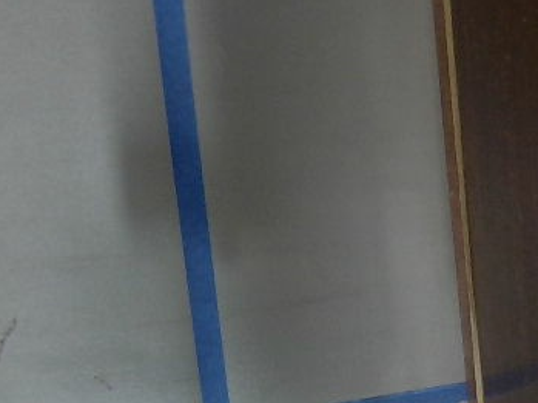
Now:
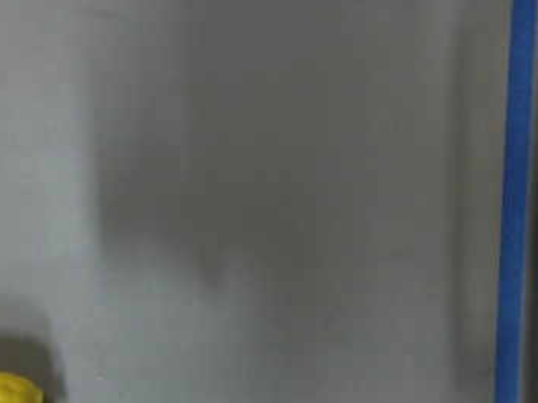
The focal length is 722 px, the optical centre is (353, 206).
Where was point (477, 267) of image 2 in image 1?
[162, 271]
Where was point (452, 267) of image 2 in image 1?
[135, 273]
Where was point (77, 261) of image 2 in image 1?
out of view
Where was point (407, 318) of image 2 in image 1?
[94, 329]
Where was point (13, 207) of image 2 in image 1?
out of view
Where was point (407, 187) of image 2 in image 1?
[71, 194]
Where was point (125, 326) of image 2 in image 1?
out of view
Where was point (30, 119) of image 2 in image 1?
out of view
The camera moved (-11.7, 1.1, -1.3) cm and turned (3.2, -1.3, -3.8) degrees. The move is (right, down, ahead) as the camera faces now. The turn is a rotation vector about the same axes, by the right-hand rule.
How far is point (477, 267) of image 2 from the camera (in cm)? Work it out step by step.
Match in image 1: (162, 271)
Lens distortion: small
Corrected for the turn = (162, 271) rotated by (-3.2, 1.3, 3.8) degrees = (173, 299)
Disparity in x = 173 - 477 = -304 px
Pixels from centre = 173 - 353 = -180 px
Depth = (focal length * move right - pixels from centre * move ahead) / disparity = (722 * (-11.7) - (-180) * (-1.3)) / (-304) = (-8447.4 - 234) / (-304) = -8681.4 / (-304) = 28.6 cm
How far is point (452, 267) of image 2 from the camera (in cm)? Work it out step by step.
Match in image 1: (135, 273)
Lens distortion: small
Corrected for the turn = (135, 273) rotated by (-3.2, 1.3, 3.8) degrees = (146, 299)
Disparity in x = 146 - 452 = -306 px
Pixels from centre = 146 - 353 = -207 px
Depth = (focal length * move right - pixels from centre * move ahead) / disparity = (722 * (-11.7) - (-207) * (-1.3)) / (-306) = (-8447.4 - 269.1) / (-306) = -8716.5 / (-306) = 28.5 cm
